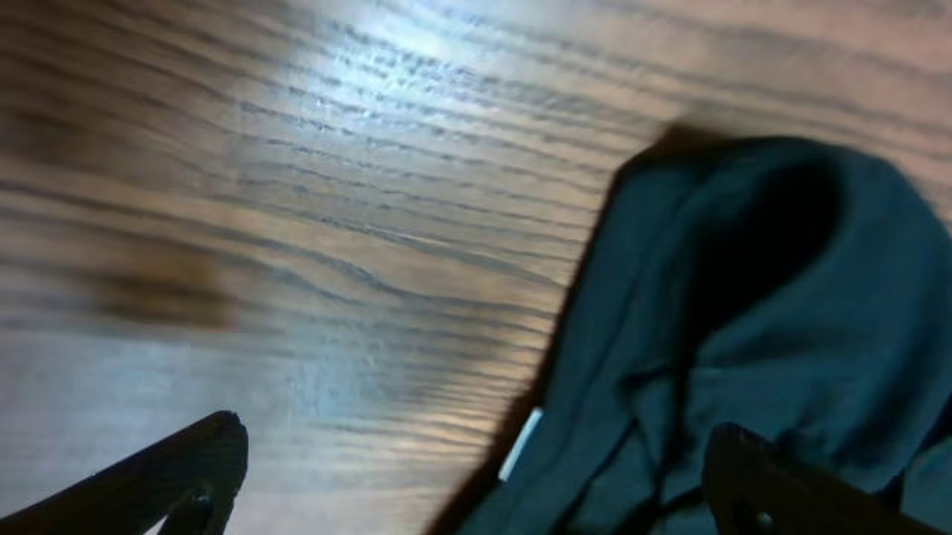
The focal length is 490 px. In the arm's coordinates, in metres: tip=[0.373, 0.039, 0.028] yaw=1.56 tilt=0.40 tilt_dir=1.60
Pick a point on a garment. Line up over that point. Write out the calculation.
Garment: at (759, 318)
Spot straight below the gripper: (414, 333)
Gap right in the picture ≈ 0.104 m
Gap up in the picture ≈ -0.007 m (measured parallel to the ground, though from here the point appears above the landing spot)
Picture right, in the arm's axes = (cos(yaw), sin(yaw)) = (cos(1.56), sin(1.56)) = (0.011, 1.000)
Picture up, in the arm's axes = (-sin(yaw), cos(yaw)) = (-1.000, 0.011)
Move = gap right × picture right + gap up × picture up = 0.104 × (0.011, 1.000) + (-0.007) × (-1.000, 0.011) = (0.008, 0.104) m
New position = tip + move = (0.373, 0.039) + (0.008, 0.104) = (0.381, 0.143) m
Length of the move = √(0.008² + 0.104²) = 0.104 m
Already lined up (within 0.02 m)? 0.104 ≥ 0.02, so no
